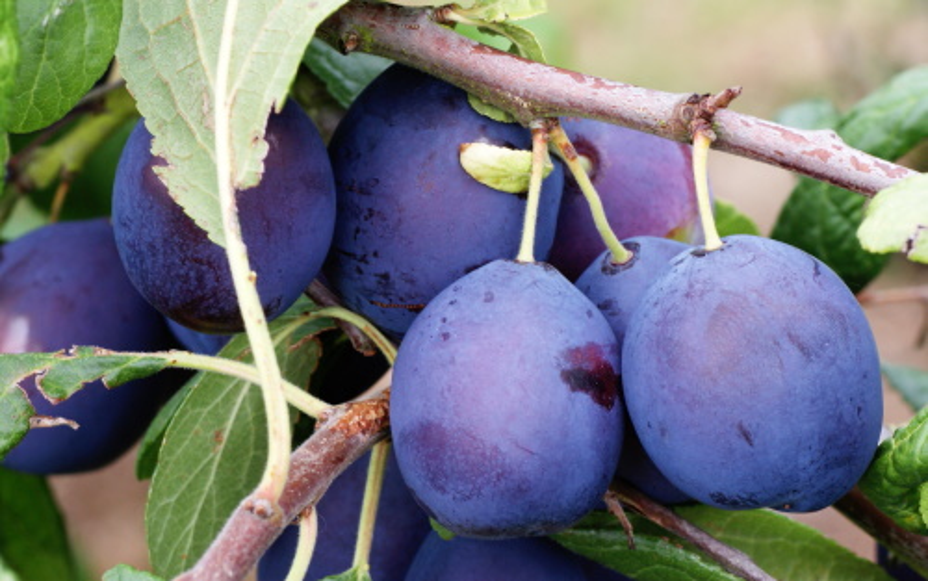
is the small green leaflet near column 219, row 448 more distant from the lens than the large round plum near column 754, row 377
(yes/no)
Answer:
Yes
is the fruit stem near column 589, row 193 more distant from the lens than the spot at pixel column 56, row 247
(yes/no)
Answer:
No
is the spot at pixel column 309, row 331 more distant from the lens than the spot at pixel column 568, row 312
(yes/no)
Answer:
Yes
Depth estimate for the spot at pixel column 188, row 221, please. (Unit: centimeters) Just the number.
Answer:
24.2
How far from the large round plum near column 754, row 377 is the fruit stem near column 589, row 193, in centimeters? Just the number.
Answer:
4.3
